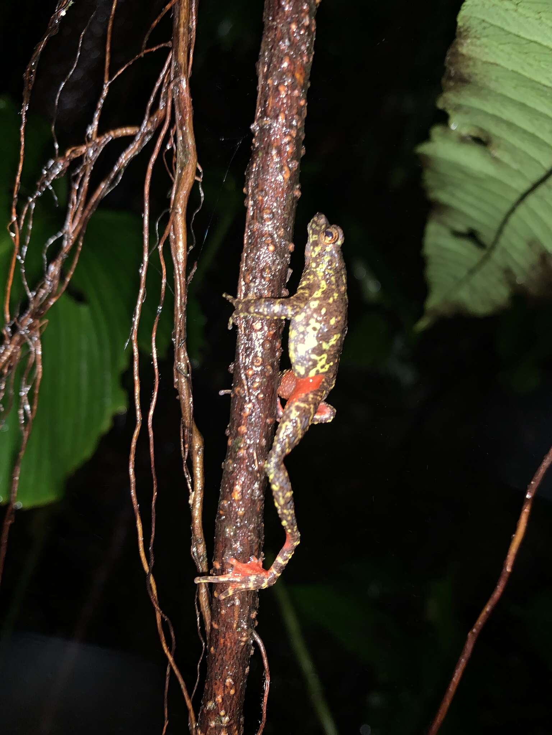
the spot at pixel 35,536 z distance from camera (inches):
7.1
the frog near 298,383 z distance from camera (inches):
5.5
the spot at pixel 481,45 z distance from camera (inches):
4.6
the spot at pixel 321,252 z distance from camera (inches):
5.5
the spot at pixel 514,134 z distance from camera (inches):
4.8
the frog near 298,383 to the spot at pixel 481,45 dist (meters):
0.075
